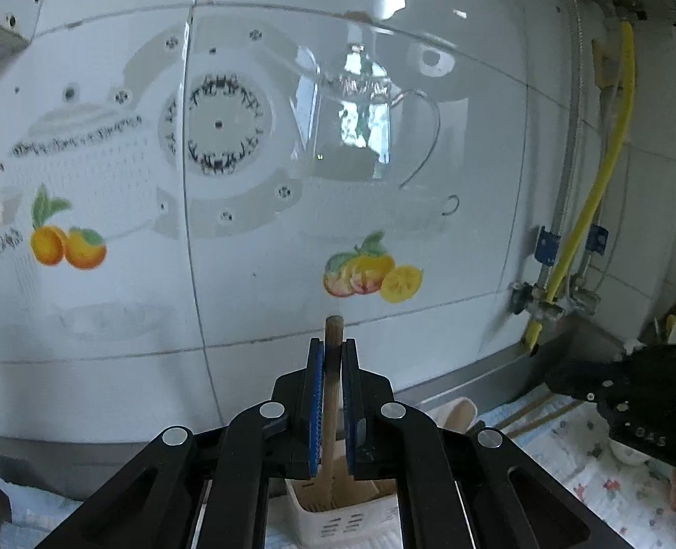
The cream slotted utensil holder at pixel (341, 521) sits 20 cm from the camera.
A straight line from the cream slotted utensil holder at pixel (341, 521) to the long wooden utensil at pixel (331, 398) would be 17 cm long.
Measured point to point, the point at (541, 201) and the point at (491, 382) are 26 cm apart.
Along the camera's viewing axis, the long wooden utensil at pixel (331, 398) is 12 cm out.
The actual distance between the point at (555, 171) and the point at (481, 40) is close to 20 cm.
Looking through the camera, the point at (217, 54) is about 15 cm away.
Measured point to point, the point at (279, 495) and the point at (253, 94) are 39 cm apart.
